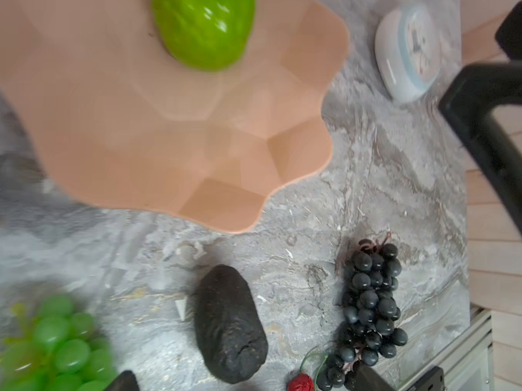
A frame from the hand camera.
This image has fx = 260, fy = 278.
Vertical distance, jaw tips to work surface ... 14.0 centimetres
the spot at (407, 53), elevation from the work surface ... 3.4 centimetres
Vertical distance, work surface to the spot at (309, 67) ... 5.2 centimetres
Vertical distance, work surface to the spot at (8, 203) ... 0.0 centimetres
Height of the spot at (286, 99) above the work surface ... 3.7 centimetres
